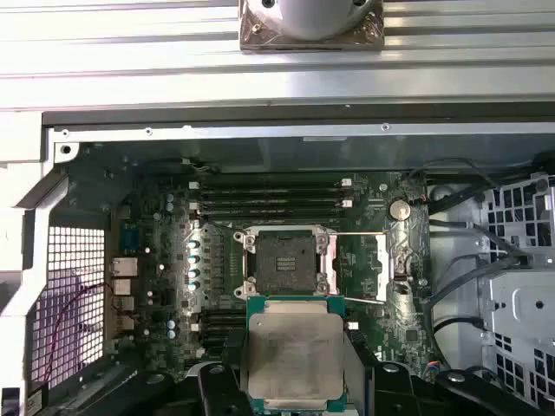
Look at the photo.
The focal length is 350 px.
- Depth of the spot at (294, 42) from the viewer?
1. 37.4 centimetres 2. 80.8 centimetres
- 1
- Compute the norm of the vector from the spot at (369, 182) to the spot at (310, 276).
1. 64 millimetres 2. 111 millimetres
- 2
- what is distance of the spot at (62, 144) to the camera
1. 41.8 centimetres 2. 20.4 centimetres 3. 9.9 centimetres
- 2
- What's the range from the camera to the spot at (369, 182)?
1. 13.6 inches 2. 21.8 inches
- 1
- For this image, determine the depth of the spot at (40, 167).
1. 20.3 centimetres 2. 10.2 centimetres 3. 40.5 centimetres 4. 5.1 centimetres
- 1
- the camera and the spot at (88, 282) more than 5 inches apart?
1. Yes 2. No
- 1
